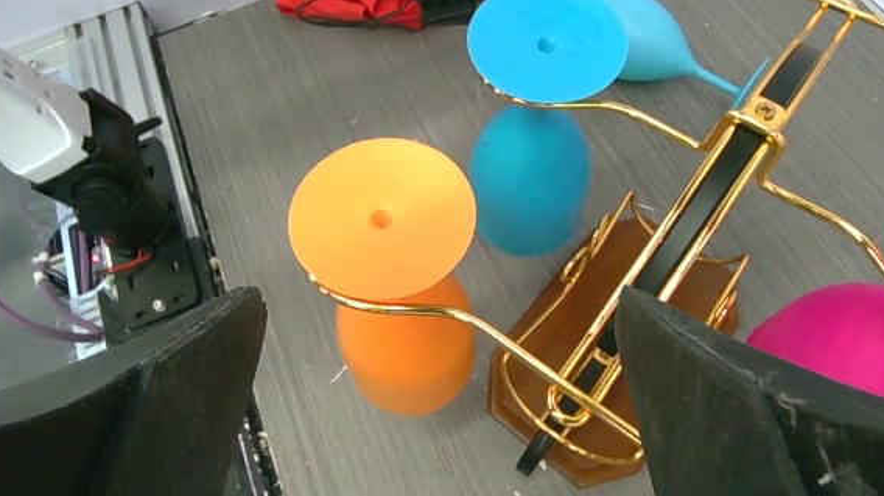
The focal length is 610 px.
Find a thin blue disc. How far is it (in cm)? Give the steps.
Location: (545, 42)
Opposite edges: (467, 41), (627, 41)
Size in the image = 627 - 467 = 160 px
Real size ≈ 7.6 cm
Distance from the camera = focal length × real size / size in the image = 610 × 7.6 / 160 = 29.0 cm
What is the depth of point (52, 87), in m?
0.424
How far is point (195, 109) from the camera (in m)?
0.647
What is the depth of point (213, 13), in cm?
77.5
